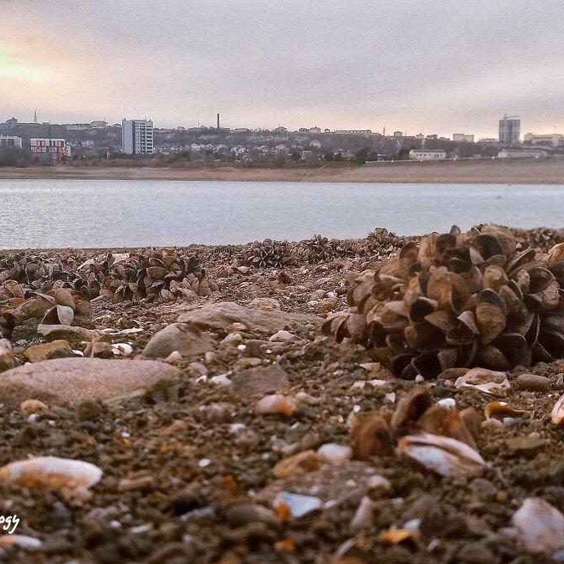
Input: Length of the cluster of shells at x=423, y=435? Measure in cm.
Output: 5.4 cm
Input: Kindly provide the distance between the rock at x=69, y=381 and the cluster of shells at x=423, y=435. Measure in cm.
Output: 20.5 cm
